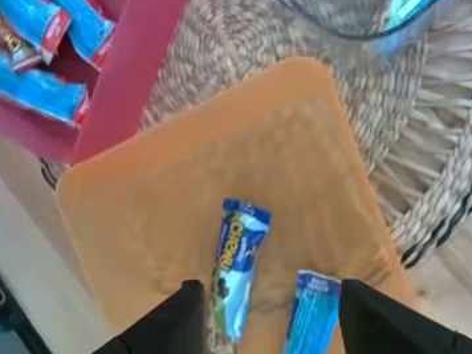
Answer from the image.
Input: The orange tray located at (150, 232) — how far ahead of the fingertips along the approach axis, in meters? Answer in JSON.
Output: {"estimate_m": 0.220}
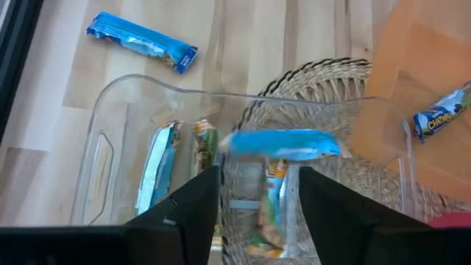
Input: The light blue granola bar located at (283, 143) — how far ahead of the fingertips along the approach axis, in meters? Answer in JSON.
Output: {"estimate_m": 0.131}
